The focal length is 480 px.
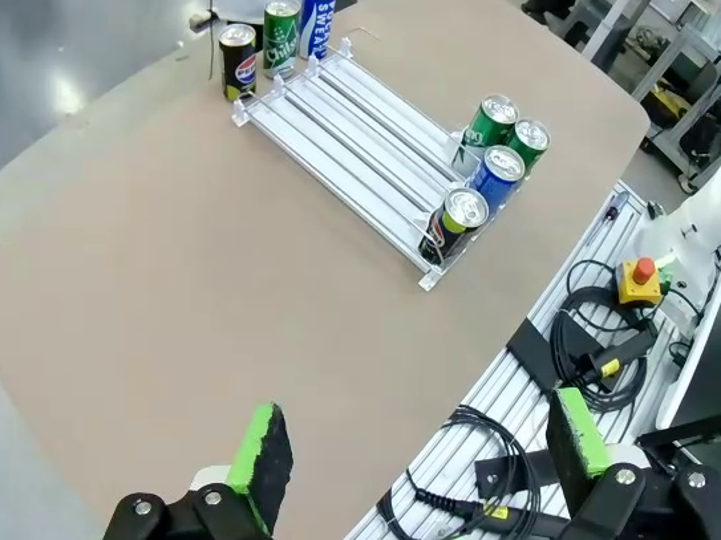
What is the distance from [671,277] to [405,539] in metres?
0.694

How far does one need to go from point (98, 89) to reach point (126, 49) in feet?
0.903

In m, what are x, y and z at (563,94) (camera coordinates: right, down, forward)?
(0.392, -0.343, 0.837)

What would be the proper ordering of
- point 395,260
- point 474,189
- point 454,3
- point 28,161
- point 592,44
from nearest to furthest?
point 474,189, point 395,260, point 454,3, point 28,161, point 592,44

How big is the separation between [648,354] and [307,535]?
0.704 metres

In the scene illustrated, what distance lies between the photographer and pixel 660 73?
1.760 m

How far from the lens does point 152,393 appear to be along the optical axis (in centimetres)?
50.8

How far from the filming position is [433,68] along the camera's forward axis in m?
0.796

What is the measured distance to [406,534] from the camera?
0.604m

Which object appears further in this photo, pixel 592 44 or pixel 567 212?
pixel 592 44

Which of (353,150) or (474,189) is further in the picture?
(353,150)

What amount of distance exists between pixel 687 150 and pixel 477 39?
70.19 inches

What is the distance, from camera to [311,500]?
0.491m

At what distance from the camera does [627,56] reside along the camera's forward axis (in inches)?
97.46

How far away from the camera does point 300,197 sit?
2.101ft

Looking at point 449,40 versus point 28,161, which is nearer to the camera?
point 449,40

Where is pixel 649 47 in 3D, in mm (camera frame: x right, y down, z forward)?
(1845, -1448, 2467)

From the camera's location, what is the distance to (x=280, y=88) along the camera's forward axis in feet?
2.282

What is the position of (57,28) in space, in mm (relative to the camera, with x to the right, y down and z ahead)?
(-1557, -1231, 1893)

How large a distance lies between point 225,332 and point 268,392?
88 mm

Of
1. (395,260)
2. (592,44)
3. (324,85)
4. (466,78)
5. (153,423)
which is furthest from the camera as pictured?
(592,44)

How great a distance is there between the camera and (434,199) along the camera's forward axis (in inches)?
26.35

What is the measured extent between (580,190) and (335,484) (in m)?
0.594
